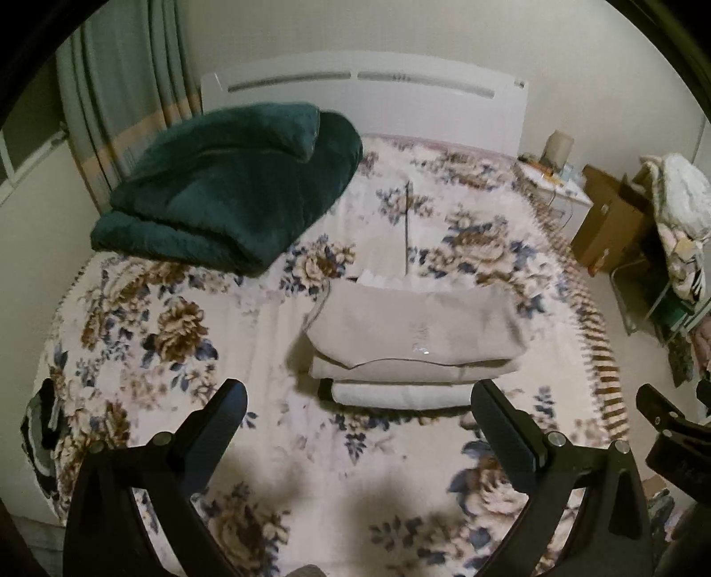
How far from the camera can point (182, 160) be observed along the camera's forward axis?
590 millimetres

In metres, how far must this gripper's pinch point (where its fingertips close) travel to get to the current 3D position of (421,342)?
0.23

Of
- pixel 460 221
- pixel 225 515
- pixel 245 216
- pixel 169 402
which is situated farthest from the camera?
pixel 460 221

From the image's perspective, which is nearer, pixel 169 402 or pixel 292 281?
pixel 169 402

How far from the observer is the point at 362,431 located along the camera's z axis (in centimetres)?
38.1

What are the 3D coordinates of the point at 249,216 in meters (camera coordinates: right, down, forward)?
(-0.219, -0.172, 0.509)

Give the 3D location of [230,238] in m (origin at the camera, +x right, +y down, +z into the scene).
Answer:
(-0.259, -0.127, 0.510)

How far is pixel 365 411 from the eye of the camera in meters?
0.40

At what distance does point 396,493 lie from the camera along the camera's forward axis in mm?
320

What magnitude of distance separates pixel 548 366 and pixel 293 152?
81.6cm

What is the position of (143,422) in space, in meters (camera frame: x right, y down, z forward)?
(-0.392, 0.224, 0.347)

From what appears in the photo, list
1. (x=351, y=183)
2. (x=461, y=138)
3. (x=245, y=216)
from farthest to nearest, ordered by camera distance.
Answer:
(x=461, y=138) → (x=351, y=183) → (x=245, y=216)

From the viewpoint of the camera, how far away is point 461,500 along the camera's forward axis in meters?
0.30

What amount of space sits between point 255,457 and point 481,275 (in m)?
0.57

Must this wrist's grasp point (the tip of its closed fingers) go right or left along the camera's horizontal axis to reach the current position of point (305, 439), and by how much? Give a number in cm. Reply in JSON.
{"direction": "left", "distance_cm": 7.8}

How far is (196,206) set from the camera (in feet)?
1.69

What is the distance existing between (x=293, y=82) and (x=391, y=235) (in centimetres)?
101.8

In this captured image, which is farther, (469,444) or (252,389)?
(252,389)

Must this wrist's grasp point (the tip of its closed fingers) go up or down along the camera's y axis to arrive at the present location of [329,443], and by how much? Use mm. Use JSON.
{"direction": "down", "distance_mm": 181}

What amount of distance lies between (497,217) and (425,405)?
631 mm

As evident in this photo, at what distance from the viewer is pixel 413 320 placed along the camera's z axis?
36.6 centimetres

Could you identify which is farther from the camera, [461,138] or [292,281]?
[461,138]

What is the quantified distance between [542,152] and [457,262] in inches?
46.51

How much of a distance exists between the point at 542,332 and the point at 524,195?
2.016 feet

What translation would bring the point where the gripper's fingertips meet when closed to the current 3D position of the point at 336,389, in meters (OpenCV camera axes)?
(-0.027, 0.083, 0.217)

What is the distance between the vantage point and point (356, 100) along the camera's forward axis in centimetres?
102.1

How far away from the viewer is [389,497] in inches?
12.48
